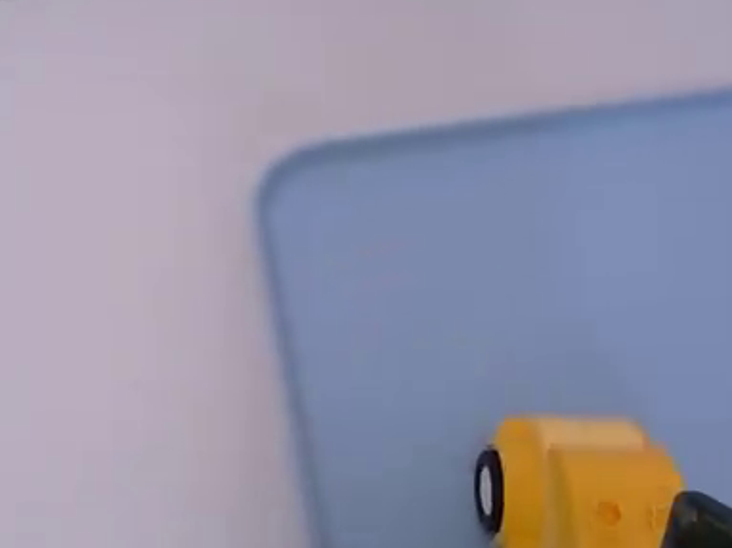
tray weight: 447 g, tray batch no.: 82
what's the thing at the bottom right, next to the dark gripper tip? It looks like a yellow-orange toy, possibly a vehicle, with a black and white round part on its left side.
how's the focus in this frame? It's soft, with the tray edges and the surface around it looking blurry.
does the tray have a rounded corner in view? Yes, its upper-left corner is visibly rounded.
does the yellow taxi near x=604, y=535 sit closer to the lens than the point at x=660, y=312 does yes
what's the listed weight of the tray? 447 g
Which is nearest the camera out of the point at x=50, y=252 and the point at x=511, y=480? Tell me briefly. The point at x=511, y=480, I think.
